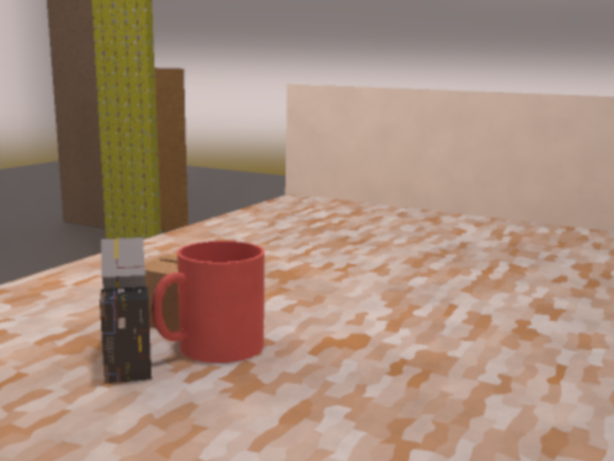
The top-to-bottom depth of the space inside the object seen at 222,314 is 10.1 centimetres.
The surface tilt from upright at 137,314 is 0°.
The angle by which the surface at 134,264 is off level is 35°.
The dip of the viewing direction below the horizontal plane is 13°.
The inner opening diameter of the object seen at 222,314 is 8.6 centimetres.
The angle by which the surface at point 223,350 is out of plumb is 0°.
